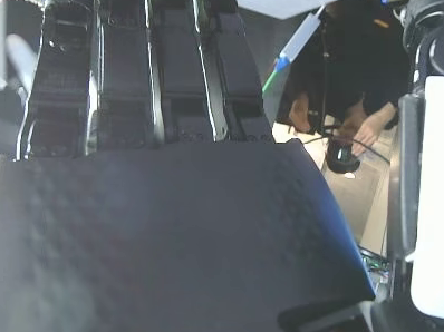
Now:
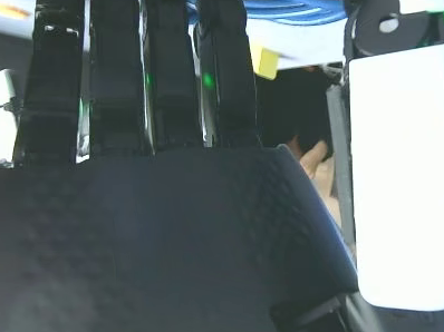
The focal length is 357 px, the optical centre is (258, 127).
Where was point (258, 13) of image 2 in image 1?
out of view
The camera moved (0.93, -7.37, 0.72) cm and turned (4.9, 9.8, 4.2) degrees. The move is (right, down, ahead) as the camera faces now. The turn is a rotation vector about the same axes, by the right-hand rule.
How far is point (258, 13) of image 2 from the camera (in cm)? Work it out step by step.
Same point in image 1: out of view, so can't triangulate
Estimated depth ≈ 21.8 cm
